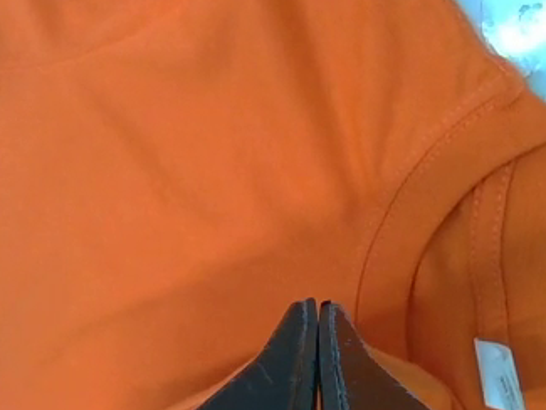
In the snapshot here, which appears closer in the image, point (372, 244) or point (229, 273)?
point (372, 244)

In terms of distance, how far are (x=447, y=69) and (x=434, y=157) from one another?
29 mm

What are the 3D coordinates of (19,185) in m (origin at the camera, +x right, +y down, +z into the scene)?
(-0.120, -0.009, 0.323)

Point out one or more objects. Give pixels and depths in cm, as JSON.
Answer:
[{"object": "collar", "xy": [446, 187], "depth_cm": 22.2}]

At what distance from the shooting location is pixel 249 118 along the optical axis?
0.864ft

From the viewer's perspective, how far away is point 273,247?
26.9 centimetres

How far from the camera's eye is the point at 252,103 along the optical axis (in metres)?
0.262

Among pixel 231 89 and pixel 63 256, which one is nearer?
pixel 231 89

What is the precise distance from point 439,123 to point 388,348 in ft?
0.287

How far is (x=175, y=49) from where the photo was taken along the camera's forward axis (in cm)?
27.1

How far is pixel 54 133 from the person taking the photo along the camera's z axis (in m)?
0.307

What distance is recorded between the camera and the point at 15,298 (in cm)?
33.8

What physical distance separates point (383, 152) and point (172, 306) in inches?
4.78

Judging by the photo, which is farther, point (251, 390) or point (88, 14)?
point (88, 14)

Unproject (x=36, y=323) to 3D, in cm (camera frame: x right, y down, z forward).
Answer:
(-11.7, 5.9, 33.5)

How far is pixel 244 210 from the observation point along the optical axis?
0.891 ft

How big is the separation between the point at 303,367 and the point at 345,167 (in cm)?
15.1

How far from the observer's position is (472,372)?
0.760ft
